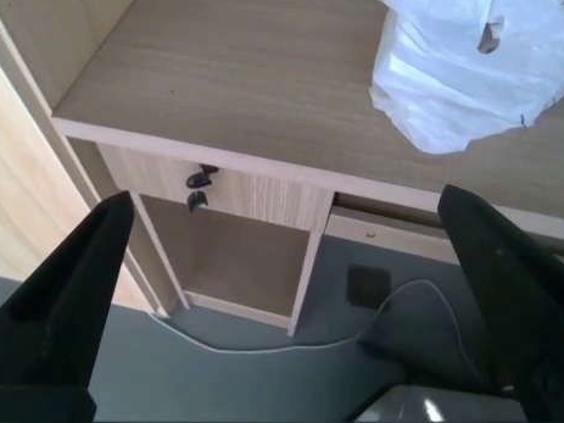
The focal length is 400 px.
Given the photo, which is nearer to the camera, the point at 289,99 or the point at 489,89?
the point at 489,89

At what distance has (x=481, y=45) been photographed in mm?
353

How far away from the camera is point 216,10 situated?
51.9 centimetres

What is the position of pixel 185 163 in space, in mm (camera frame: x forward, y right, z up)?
(445, -110, 54)

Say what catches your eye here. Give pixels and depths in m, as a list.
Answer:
- bag (480,54): 0.350 m

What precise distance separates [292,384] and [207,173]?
67.6 centimetres

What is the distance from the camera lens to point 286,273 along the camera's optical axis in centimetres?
95.4

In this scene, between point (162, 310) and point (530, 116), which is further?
point (162, 310)

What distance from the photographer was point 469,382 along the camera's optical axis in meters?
0.96

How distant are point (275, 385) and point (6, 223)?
66.3 cm

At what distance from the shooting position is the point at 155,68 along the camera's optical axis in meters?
0.45

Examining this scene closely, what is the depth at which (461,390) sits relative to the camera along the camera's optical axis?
0.95 meters

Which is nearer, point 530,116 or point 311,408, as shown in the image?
point 530,116

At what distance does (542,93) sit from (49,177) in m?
0.55

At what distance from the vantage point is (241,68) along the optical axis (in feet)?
1.52

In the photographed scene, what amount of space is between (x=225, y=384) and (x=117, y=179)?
61.3 centimetres

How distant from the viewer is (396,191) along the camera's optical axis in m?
0.39

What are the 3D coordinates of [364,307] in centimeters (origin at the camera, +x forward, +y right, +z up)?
(104.6, 20.9, -24.7)
